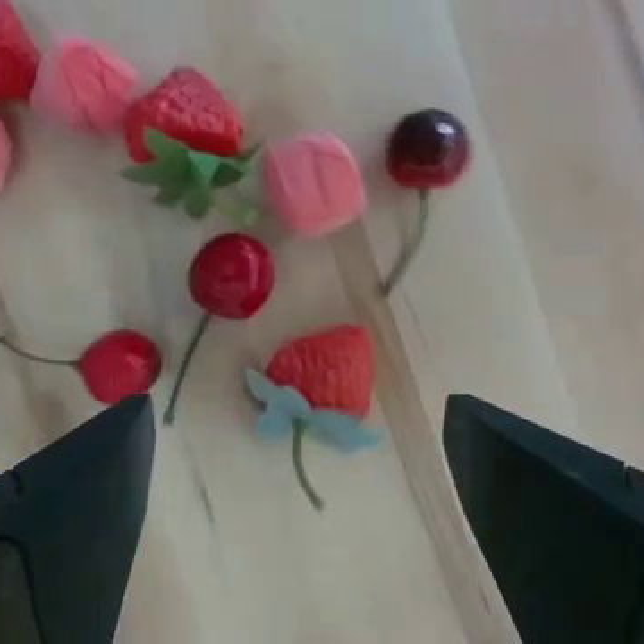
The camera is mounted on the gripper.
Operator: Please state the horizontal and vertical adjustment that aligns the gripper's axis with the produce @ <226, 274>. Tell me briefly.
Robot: Just 20 mm to the left and 11 mm up.
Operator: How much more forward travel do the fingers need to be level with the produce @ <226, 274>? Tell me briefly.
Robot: 63 mm more.
